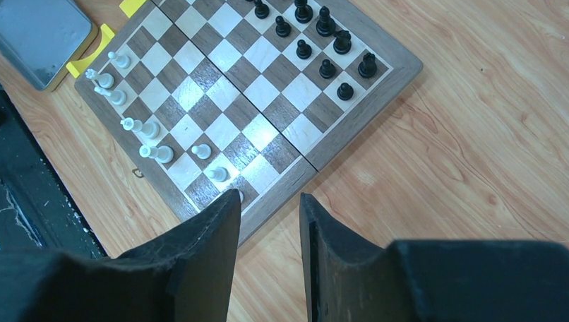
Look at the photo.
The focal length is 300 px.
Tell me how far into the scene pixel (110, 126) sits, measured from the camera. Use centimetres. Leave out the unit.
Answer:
35.4
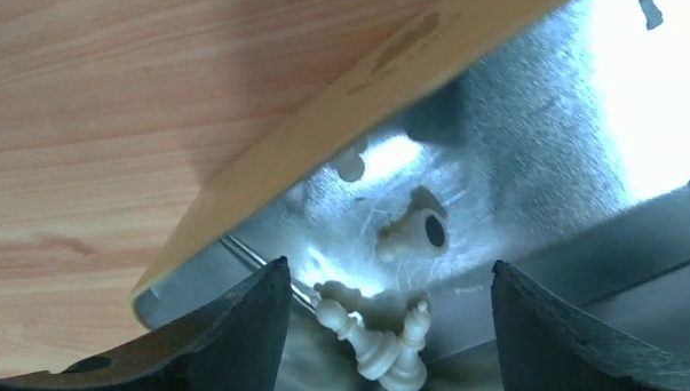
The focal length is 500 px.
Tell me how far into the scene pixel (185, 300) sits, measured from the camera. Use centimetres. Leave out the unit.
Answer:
14.4
